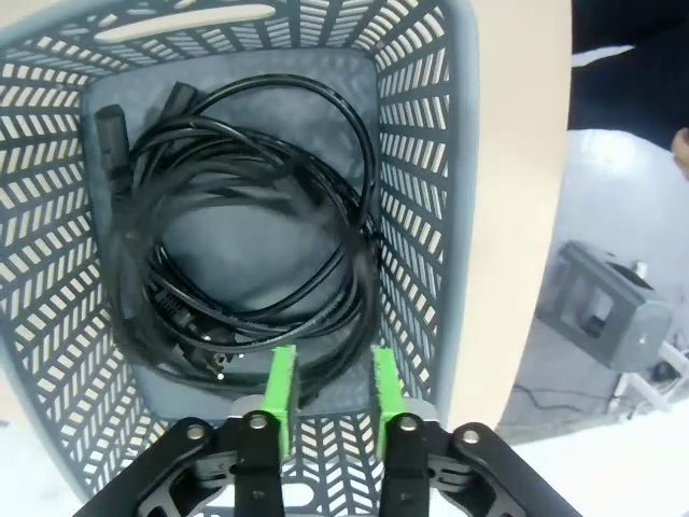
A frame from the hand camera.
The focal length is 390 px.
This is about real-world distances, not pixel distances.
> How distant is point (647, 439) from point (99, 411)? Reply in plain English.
2.29 m or so.
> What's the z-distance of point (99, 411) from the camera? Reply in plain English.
Estimated at 0.22 m.
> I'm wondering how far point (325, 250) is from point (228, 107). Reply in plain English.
It comes to 0.11 m.
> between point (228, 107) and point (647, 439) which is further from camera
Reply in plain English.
Looks like point (647, 439).
